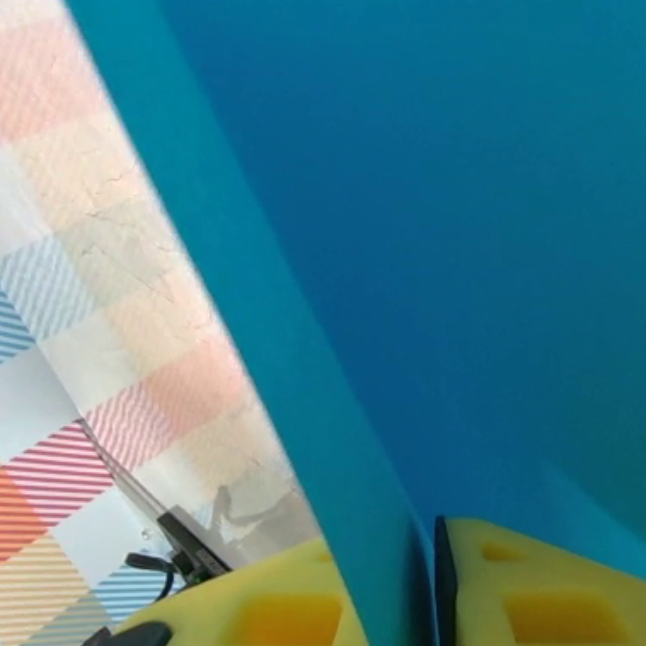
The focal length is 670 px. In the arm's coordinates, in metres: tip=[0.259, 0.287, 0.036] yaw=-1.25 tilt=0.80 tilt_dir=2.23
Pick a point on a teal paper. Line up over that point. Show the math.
Teal paper: at (459, 86)
Going straight down, the gripper lands at: (537, 437)
Offset right in the image ≈ -0.010 m
Offset up in the image ≈ 0.059 m
Image right, in the arm's axes = (cos(yaw), sin(yaw)) = (cos(-1.25), sin(-1.25)) = (0.315, -0.949)
Image up, in the arm's axes = (-sin(yaw), cos(yaw)) = (0.949, 0.315)
Move = offset right × image right + offset up × image up = -0.010 × (0.315, -0.949) + 0.059 × (0.949, 0.315) = (0.053, 0.028) m
New position = tip + move = (0.259, 0.287) + (0.053, 0.028) = (0.312, 0.315) m
Distance to move = √(0.053² + 0.028²) = 0.060 m
Lined up before the move (within 0.02 m)? 0.060 ≥ 0.02, so no
